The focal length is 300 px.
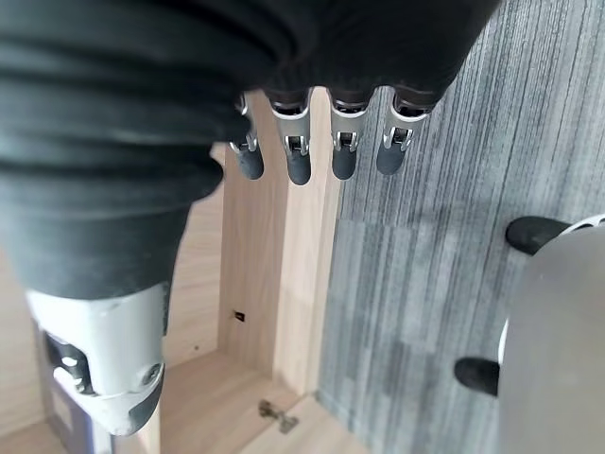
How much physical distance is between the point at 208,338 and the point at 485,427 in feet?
2.287

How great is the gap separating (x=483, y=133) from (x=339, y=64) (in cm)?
61.0

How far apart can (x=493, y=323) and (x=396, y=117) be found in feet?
1.897

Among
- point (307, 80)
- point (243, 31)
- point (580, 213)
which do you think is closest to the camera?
point (243, 31)

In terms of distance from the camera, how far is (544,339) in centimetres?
16.4

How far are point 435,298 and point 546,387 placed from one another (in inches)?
19.32

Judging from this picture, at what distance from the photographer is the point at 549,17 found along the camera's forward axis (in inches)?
18.68

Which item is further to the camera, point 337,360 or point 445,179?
point 337,360

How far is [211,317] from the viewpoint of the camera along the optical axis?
89.4cm

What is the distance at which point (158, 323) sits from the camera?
0.067m

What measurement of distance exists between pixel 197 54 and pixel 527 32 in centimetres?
69.8

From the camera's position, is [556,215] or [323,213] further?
[323,213]

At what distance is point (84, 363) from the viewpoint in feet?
0.192

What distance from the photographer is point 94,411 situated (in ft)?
0.213

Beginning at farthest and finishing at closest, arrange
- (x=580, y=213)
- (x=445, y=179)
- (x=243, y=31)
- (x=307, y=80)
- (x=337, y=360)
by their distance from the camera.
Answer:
1. (x=337, y=360)
2. (x=445, y=179)
3. (x=580, y=213)
4. (x=307, y=80)
5. (x=243, y=31)

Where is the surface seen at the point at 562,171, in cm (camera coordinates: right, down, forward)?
(44.9, -11.4, 48.2)

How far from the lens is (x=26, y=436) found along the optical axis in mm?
558

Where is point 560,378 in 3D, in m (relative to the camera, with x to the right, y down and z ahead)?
(0.135, 0.068, 0.145)

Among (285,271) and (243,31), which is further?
(285,271)

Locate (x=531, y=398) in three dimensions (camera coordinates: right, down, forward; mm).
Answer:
(130, 83, 157)

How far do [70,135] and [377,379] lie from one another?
0.771 meters

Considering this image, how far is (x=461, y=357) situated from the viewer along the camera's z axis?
0.586 meters

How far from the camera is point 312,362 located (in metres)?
0.760
